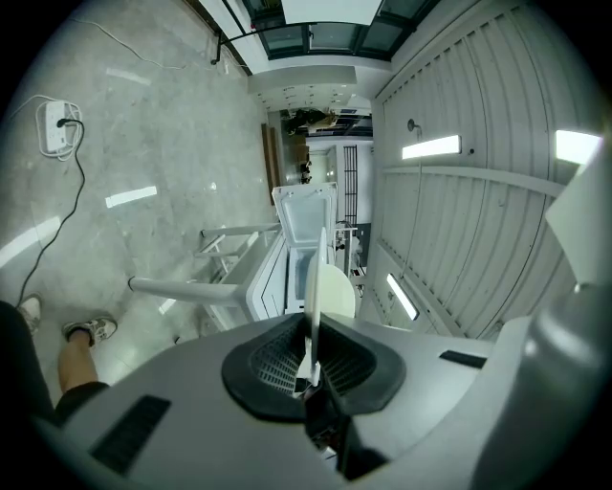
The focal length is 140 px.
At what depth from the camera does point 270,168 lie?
2418 mm

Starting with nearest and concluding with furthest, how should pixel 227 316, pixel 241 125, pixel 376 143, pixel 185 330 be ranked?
pixel 227 316 < pixel 185 330 < pixel 241 125 < pixel 376 143

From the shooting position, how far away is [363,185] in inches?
154.02

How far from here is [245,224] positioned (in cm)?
165.9

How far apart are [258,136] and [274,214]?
1.46m

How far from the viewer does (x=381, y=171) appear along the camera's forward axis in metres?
2.77

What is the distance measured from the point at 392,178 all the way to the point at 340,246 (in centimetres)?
183.7

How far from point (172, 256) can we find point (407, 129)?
330.7 centimetres

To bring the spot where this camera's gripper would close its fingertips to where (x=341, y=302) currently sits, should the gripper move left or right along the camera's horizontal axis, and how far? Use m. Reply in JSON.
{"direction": "right", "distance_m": 0.024}

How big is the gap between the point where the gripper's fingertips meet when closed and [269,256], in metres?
0.40

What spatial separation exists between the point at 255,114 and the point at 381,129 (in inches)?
97.78

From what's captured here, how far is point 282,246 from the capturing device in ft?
2.19

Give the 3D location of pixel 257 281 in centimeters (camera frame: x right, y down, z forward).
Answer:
(-12.6, 10.6, 35.9)

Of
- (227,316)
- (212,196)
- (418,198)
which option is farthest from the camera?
(418,198)

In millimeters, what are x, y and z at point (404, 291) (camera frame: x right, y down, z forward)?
(1625, 832, 2051)

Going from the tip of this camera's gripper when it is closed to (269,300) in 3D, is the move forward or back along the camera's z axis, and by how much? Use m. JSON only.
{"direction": "forward", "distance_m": 0.305}

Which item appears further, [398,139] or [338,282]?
[398,139]

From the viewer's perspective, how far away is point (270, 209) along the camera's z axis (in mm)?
2600

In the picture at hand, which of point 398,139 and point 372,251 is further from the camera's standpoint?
point 372,251

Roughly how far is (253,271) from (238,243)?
118.4 centimetres

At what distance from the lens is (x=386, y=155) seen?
255.3 cm

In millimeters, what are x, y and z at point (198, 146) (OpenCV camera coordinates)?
(-815, -712, 828)

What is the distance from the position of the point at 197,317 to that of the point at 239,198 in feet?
4.10

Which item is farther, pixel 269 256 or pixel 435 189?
pixel 435 189

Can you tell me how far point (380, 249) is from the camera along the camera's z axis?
10.880 feet

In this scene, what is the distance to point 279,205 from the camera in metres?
0.52

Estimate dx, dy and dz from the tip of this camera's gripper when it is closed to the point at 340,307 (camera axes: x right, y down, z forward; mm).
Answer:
(23, 6, 10)
